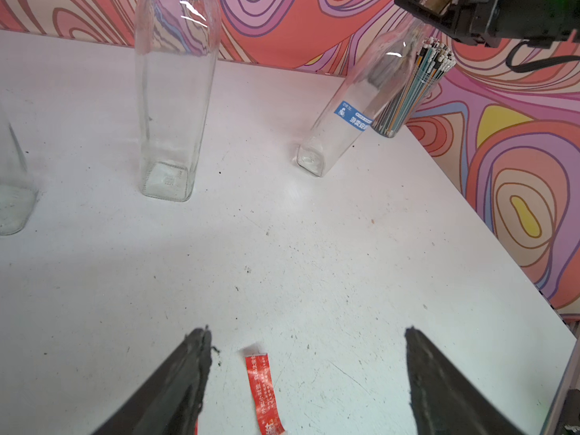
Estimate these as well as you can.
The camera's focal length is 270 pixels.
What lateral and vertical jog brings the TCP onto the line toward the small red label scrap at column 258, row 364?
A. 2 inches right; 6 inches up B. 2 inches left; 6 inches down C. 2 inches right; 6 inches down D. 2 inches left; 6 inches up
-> B
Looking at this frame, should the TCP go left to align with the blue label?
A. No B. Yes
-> A
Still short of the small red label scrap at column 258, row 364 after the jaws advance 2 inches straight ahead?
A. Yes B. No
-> A
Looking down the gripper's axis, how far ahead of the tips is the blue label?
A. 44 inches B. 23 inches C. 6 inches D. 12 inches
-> D
